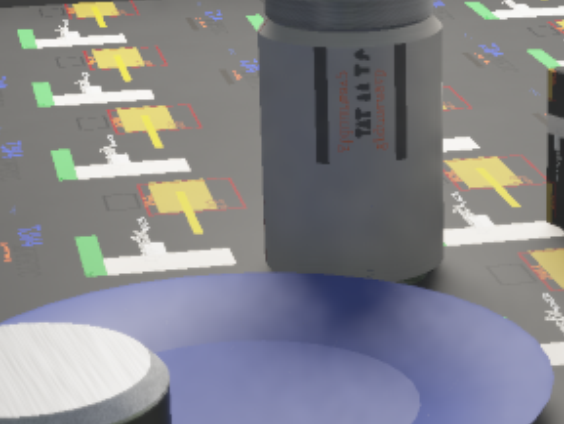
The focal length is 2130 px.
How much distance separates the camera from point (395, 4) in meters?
0.856

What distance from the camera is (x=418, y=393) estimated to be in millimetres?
774

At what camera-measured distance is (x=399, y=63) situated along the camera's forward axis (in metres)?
0.860

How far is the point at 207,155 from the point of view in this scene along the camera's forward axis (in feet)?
3.613
